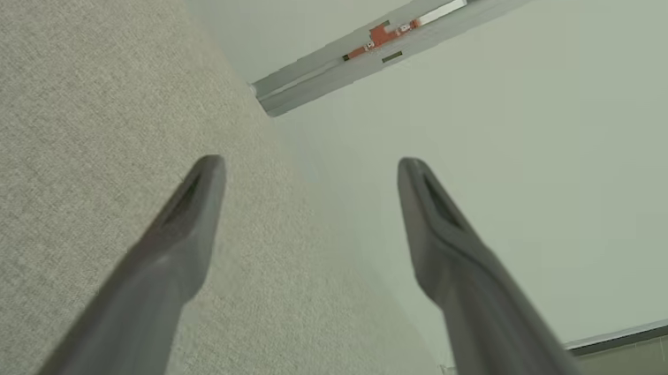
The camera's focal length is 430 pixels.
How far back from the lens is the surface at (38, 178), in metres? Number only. 0.183
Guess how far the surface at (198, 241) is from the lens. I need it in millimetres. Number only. 83
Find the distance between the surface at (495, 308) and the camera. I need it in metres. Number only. 0.073
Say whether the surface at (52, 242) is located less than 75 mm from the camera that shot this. no
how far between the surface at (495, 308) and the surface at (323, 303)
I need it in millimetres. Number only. 341
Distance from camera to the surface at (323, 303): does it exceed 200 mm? yes
